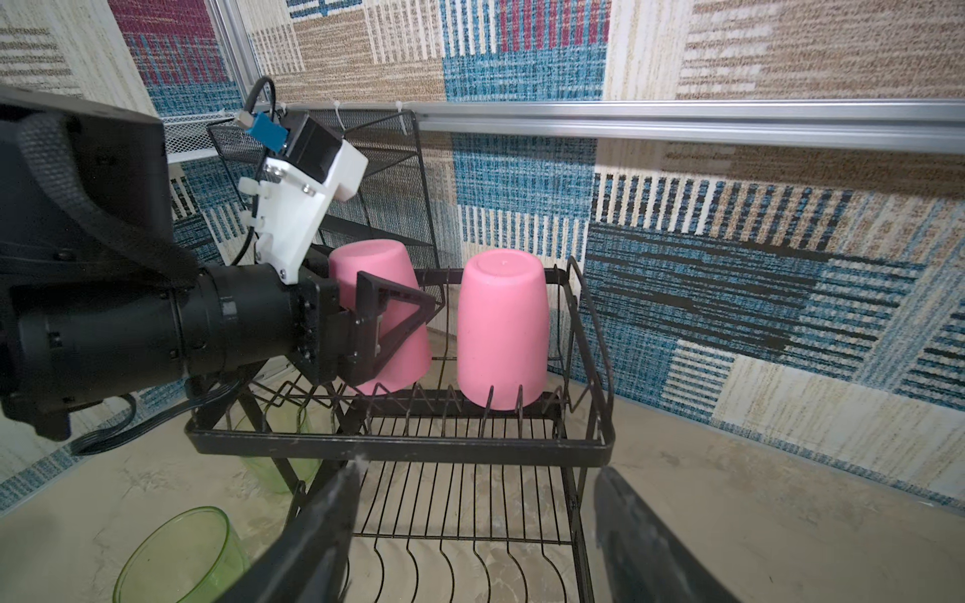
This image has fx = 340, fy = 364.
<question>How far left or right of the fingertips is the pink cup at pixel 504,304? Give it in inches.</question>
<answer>0.7 inches right</answer>
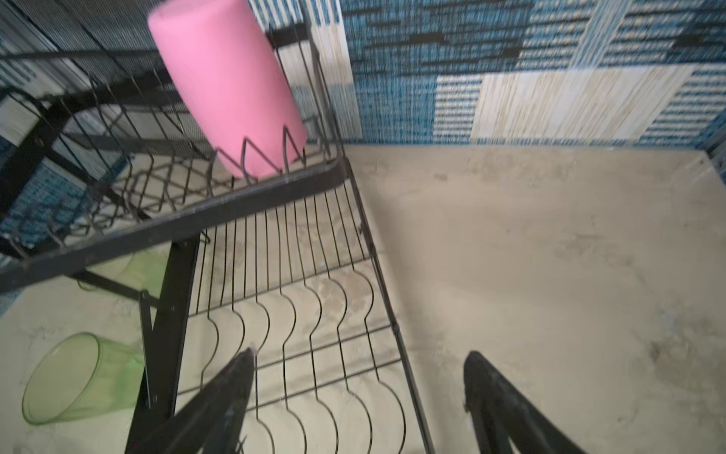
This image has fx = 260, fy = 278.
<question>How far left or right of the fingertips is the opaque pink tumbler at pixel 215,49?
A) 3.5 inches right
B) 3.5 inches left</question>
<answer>B</answer>
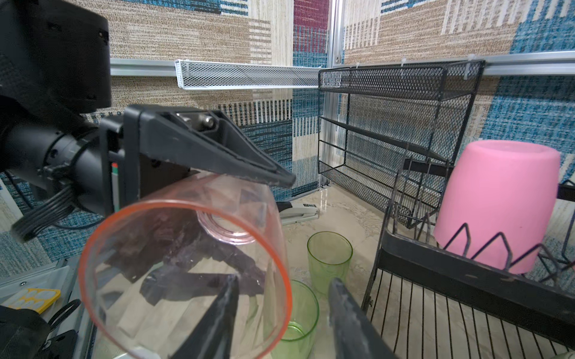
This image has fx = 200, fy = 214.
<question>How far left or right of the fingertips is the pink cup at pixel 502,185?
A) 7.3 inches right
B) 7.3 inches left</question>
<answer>A</answer>
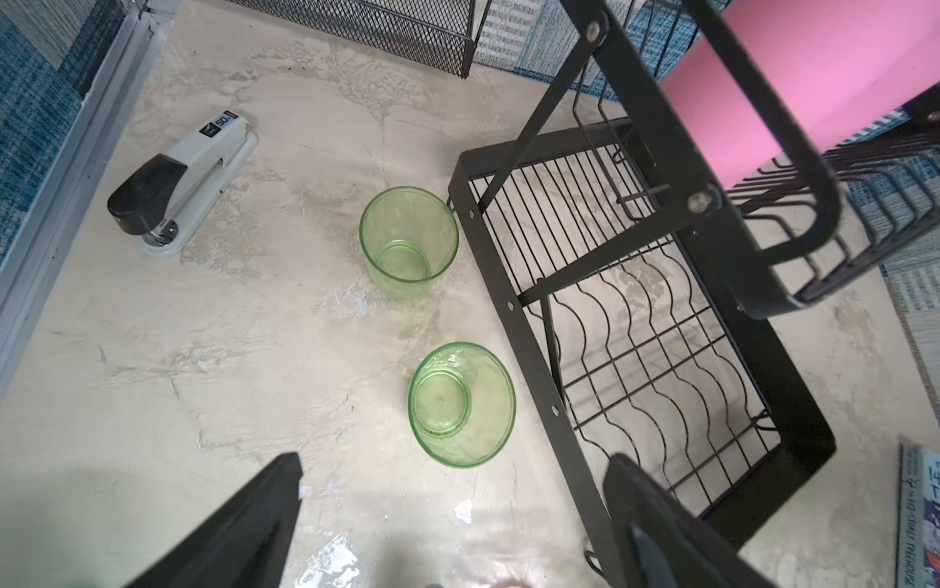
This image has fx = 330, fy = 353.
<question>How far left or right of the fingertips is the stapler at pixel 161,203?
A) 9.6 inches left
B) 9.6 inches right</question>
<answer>A</answer>
